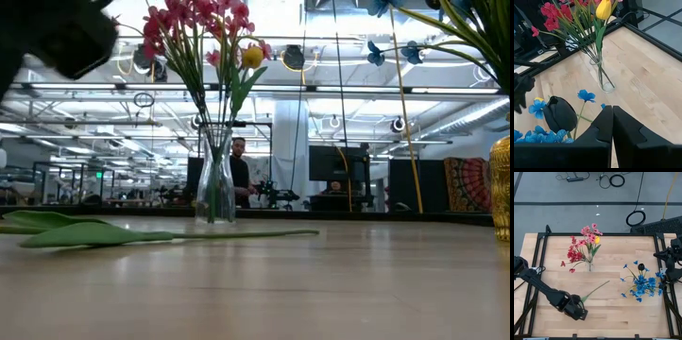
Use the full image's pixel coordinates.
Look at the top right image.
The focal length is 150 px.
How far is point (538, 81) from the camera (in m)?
0.772
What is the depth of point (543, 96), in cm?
67.7
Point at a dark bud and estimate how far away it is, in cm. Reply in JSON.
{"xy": [560, 113], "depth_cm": 15.8}
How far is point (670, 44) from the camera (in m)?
1.841
